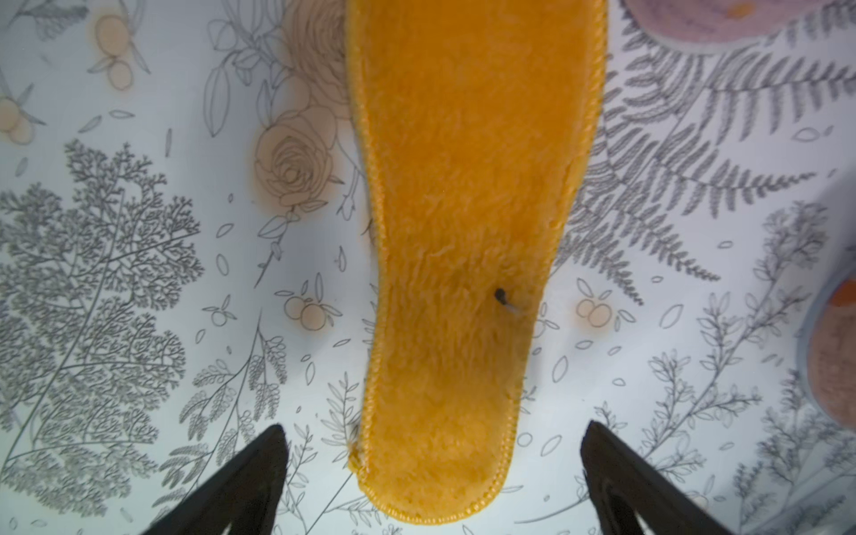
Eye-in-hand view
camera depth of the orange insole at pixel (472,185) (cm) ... 10
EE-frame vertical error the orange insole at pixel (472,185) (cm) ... up by 7
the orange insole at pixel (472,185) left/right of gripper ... right
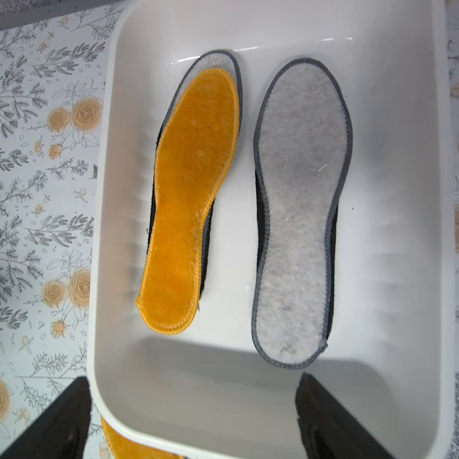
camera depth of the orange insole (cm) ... 24
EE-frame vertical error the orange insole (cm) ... up by 1
